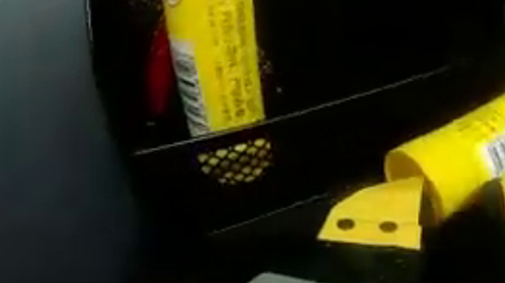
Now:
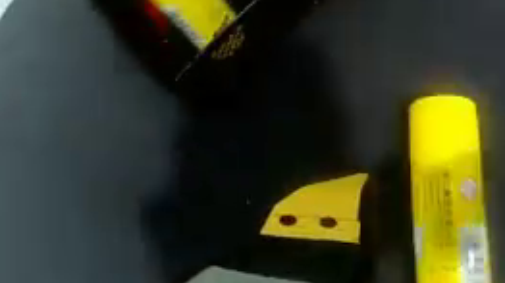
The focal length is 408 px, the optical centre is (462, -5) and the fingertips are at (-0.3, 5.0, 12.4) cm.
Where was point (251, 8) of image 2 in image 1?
[297, 118]
